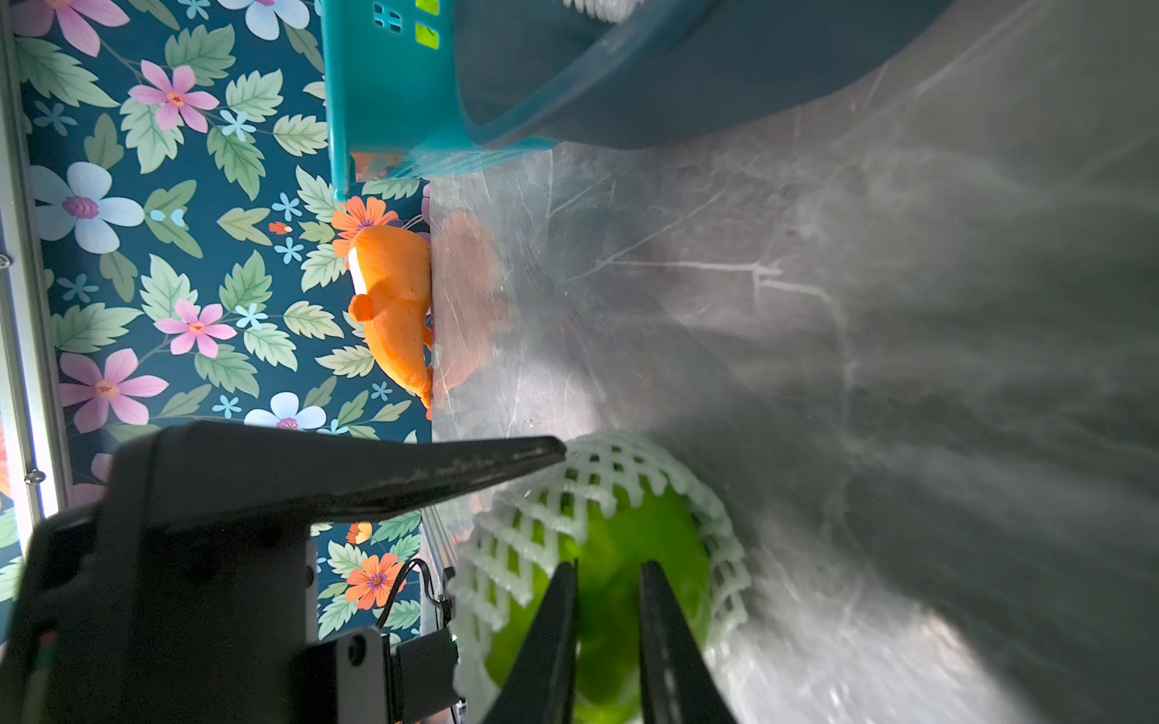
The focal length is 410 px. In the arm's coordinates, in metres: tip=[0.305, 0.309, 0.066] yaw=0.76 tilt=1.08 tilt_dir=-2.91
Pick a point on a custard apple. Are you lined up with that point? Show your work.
Custard apple: at (626, 544)
Going straight down, the gripper lands at: (600, 583)
Error right in the picture ≈ 0.000 m
Error up in the picture ≈ 0.007 m
Picture right, in the arm's axes = (cos(yaw), sin(yaw)) = (cos(0.76), sin(0.76)) = (0.725, 0.689)
Picture up, in the arm's axes = (-sin(yaw), cos(yaw)) = (-0.689, 0.725)
Move = error right × picture right + error up × picture up = 0.000 × (0.725, 0.689) + 0.007 × (-0.689, 0.725) = (-0.005, 0.005) m
New position = tip + move = (0.305, 0.309) + (-0.005, 0.005) = (0.300, 0.314) m
Length of the move = √((-0.005)² + 0.005²) = 0.007 m
Lined up (within 0.02 m)? 0.007 < 0.02, so yes
